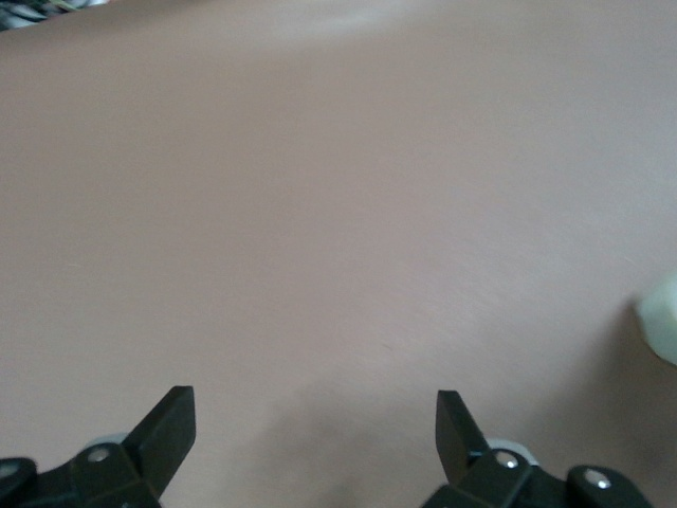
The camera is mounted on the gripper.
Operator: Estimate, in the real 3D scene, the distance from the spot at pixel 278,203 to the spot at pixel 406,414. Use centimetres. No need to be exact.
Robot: Just about 16 centimetres.
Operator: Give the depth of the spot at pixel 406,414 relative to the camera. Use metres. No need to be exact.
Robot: Around 0.23 metres.
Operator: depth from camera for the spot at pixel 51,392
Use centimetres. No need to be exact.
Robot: The camera is 22 centimetres from the spot at pixel 51,392.
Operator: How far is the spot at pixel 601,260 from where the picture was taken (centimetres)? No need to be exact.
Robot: The camera is 29 centimetres from the spot at pixel 601,260.
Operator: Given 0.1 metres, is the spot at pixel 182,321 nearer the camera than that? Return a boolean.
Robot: False
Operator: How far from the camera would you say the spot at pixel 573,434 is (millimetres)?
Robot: The camera is 232 millimetres from the spot at pixel 573,434.
